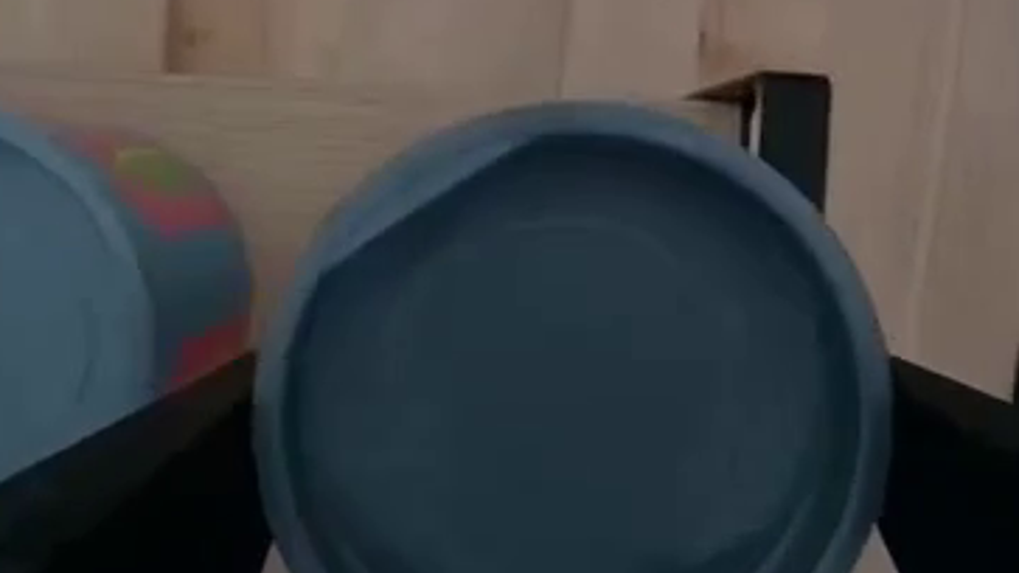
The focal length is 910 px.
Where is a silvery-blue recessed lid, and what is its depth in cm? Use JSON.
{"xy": [574, 389], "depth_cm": 10.5}
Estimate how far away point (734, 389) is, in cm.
10.4
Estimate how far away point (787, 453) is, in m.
0.104
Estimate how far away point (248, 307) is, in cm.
17.0
